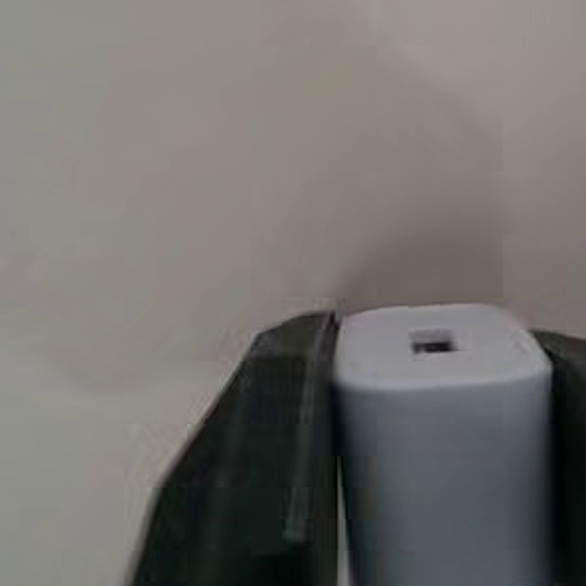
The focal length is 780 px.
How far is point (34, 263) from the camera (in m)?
0.105
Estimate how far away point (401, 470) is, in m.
0.077
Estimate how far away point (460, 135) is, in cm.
10.4
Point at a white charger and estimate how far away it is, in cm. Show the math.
Position in the image: (442, 444)
Edges: (347, 510), (550, 508)
Apparent span = √((550 - 347)² + (510 - 508)²) = 203 px
True span ≈ 2.1 cm
Distance = focal length × true span / apparent span = 780 × 2.1 / 203 = 8.1 cm
